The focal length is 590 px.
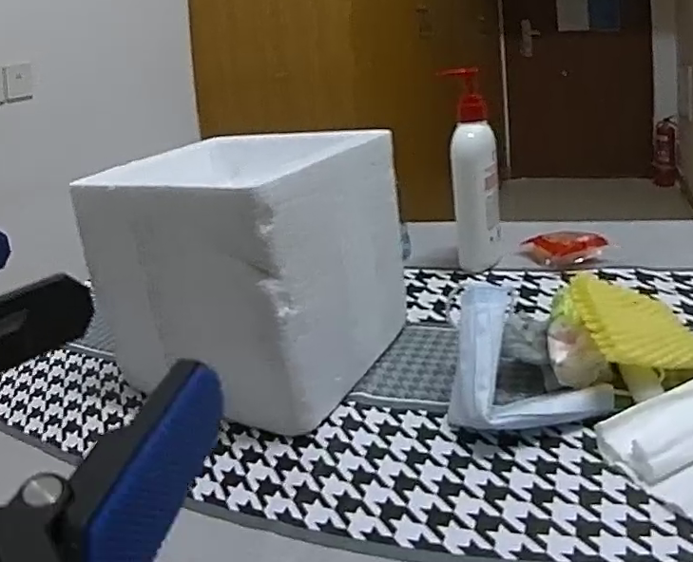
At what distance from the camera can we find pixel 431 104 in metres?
2.296

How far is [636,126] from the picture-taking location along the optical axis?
11.551 ft

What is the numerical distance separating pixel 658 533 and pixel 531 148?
156.43 inches

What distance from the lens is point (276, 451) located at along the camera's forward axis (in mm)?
350

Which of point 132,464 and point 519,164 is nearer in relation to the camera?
point 132,464

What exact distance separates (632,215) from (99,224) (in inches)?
122.42

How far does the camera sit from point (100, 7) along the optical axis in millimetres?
1392

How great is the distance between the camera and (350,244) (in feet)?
1.266

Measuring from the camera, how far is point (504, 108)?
3.853 m

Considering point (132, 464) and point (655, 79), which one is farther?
point (655, 79)

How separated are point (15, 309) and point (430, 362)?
1.083 ft

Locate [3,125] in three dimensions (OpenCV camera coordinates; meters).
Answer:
(-0.840, -0.326, 1.186)

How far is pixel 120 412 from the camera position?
0.405 m

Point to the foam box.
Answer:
(253, 274)

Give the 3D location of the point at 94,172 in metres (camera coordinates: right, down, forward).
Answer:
(-0.704, -0.271, 1.483)

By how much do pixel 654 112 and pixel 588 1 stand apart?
0.897 meters

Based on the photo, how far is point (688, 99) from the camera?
9.224 ft

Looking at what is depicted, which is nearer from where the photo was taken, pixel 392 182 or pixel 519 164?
pixel 392 182
